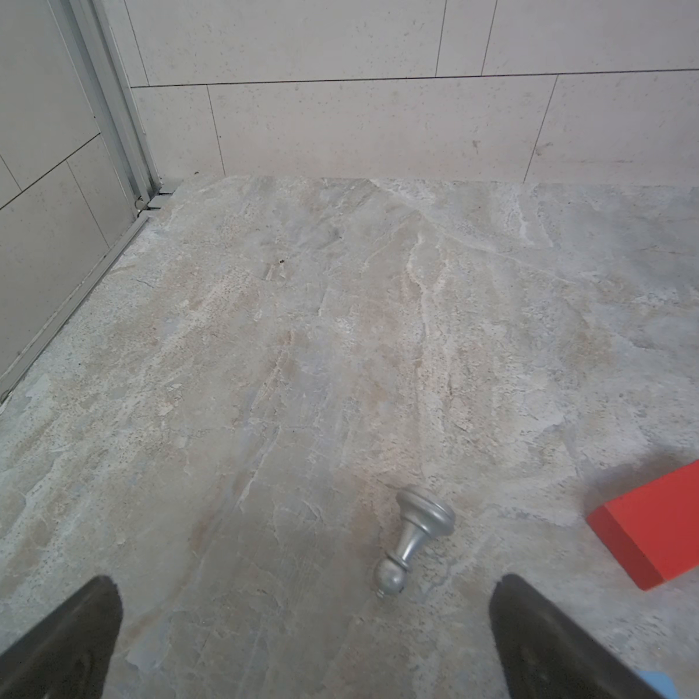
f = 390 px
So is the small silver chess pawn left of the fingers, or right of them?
right
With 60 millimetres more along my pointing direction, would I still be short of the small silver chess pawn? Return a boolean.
false
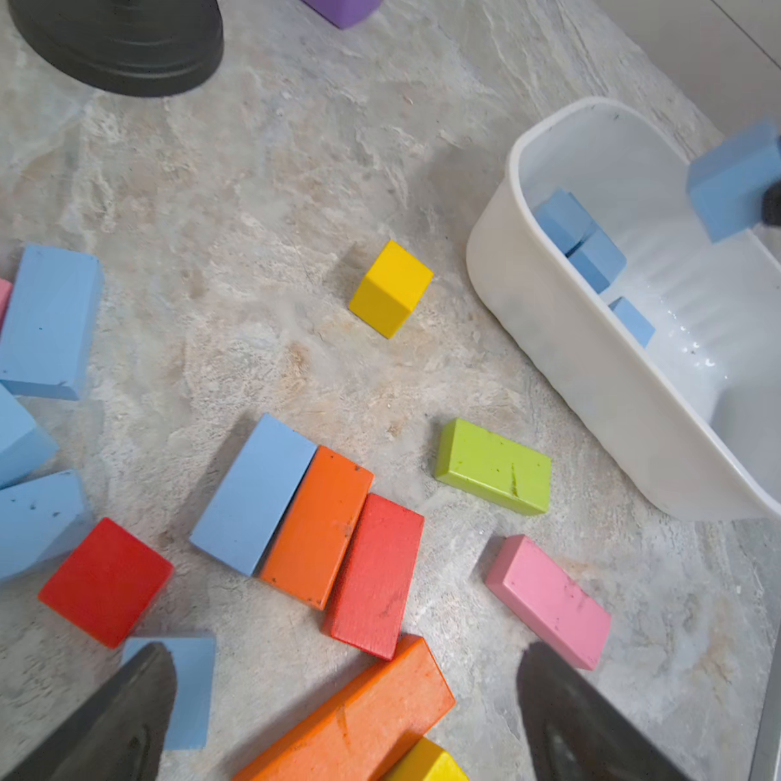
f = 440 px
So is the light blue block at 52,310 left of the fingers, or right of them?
left
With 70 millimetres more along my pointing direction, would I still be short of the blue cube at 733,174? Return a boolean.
true
